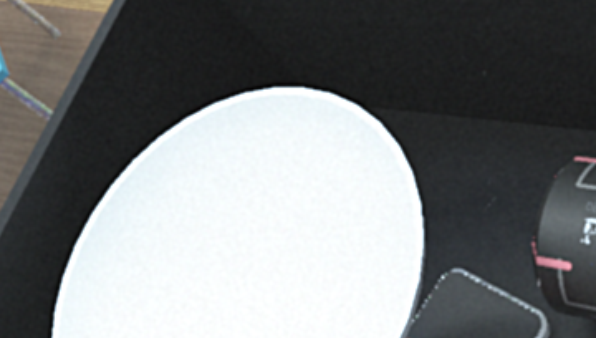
lens-to-bowl seen at (239, 294) distance: 21.4 inches
lens-to-spot at (371, 48) distance: 24.9 inches
lens-to-spot at (360, 144) distance: 20.3 inches
lens-to-spot at (86, 267) distance: 21.9 inches
